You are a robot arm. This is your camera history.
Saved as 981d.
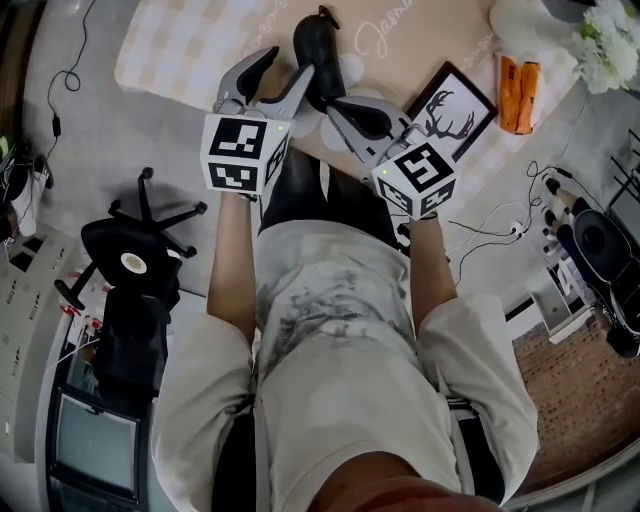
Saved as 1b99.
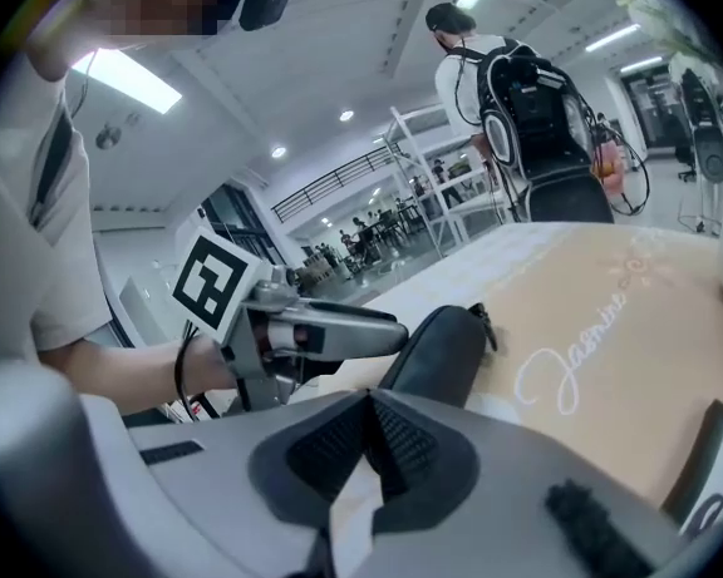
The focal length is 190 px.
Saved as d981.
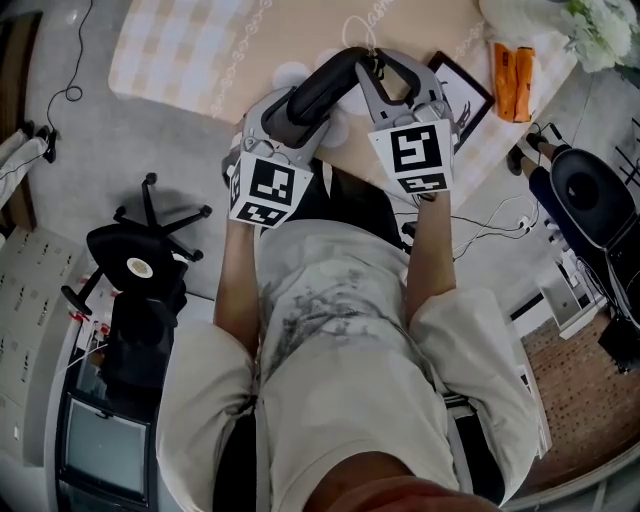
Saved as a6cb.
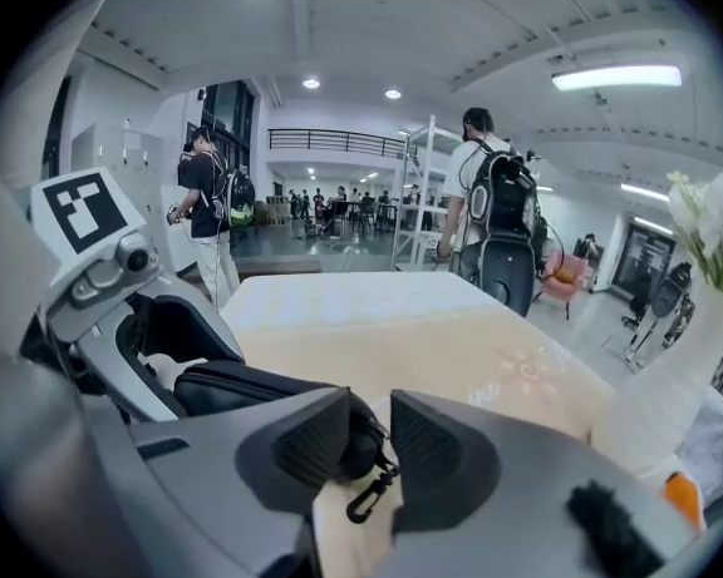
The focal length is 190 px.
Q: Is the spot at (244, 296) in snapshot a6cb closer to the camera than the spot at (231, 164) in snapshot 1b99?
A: yes
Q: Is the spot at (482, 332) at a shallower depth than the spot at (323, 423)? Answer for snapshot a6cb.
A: no
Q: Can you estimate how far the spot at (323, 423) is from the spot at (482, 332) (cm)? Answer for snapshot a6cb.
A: approx. 31cm
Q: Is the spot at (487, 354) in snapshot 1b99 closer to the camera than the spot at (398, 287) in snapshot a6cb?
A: yes
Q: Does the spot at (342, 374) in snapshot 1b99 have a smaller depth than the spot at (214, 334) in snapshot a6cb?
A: no
